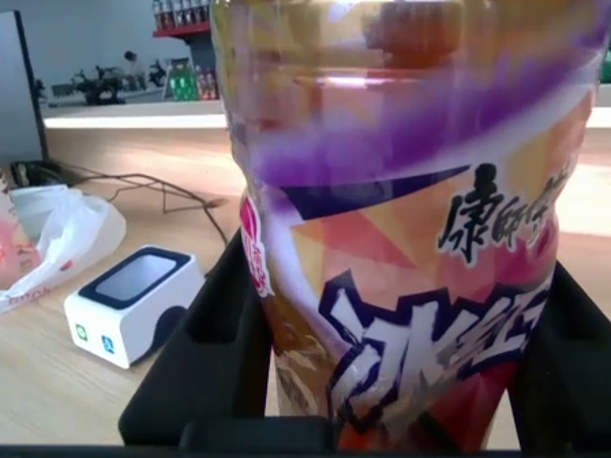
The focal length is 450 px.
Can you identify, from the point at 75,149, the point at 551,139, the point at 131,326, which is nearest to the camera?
the point at 551,139

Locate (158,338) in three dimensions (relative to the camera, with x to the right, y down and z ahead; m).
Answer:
(-0.138, 0.104, 0.438)

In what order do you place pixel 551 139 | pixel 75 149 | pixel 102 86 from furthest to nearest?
pixel 102 86 → pixel 75 149 → pixel 551 139

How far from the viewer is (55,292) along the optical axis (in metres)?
0.599

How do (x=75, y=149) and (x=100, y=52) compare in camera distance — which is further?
(x=100, y=52)

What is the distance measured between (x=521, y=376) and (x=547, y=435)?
1.4 centimetres

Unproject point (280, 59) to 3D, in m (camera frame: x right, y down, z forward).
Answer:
(-0.003, -0.023, 0.060)

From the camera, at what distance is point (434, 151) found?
0.059 meters

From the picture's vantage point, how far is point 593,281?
1.349 feet

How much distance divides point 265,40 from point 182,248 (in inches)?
24.49

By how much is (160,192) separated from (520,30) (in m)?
0.925

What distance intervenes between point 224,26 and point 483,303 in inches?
2.33

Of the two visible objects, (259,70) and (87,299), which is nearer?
(259,70)

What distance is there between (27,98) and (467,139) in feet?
3.420

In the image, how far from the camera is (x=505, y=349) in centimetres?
7.8

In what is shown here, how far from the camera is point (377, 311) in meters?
0.071

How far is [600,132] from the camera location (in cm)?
43.6

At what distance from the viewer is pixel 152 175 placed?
95.7cm

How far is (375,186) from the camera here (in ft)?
0.204

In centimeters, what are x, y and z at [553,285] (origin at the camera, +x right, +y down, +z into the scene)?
(5.2, 1.2, 8.9)

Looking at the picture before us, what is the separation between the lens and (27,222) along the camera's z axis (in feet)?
2.258

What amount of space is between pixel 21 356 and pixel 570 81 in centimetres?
55.1
